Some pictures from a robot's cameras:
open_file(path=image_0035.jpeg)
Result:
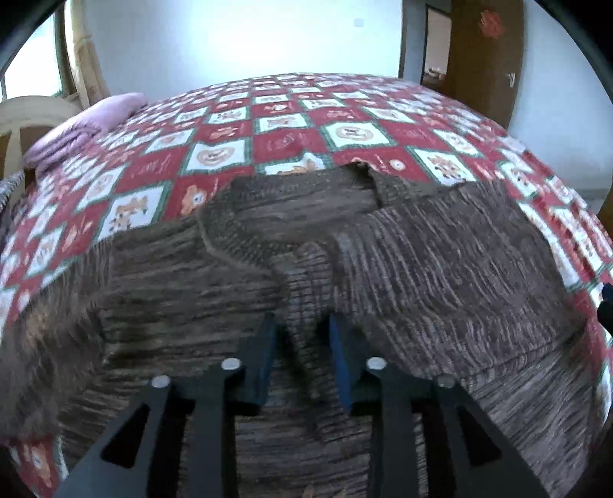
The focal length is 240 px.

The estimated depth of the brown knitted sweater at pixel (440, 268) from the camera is 131 mm.
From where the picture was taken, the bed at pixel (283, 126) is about 324 mm away.
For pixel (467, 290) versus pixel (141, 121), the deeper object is pixel (141, 121).
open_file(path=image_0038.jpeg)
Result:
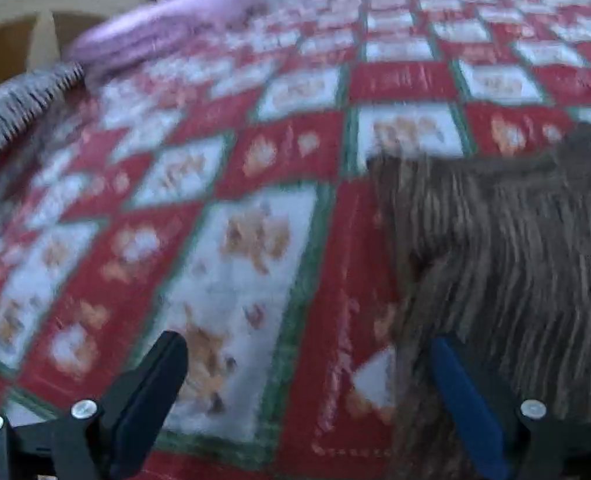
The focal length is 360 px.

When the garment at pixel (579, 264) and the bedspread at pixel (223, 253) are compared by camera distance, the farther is the bedspread.
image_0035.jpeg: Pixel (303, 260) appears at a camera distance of 129 mm.
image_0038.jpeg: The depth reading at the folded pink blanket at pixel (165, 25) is 723 mm.
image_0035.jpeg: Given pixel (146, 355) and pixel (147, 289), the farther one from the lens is pixel (147, 289).
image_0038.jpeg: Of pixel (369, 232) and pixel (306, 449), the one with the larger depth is pixel (369, 232).
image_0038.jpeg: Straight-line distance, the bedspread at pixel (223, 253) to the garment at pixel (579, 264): 191 mm.
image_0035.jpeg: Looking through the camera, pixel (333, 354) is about 92 mm away.
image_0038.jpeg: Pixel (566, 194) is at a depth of 161 mm.
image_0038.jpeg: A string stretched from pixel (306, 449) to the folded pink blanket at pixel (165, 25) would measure 917 mm.
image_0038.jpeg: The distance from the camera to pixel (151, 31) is 732 mm.
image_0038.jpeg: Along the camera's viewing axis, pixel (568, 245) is 133 mm out.
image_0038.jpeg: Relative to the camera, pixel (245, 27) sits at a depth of 740 mm.
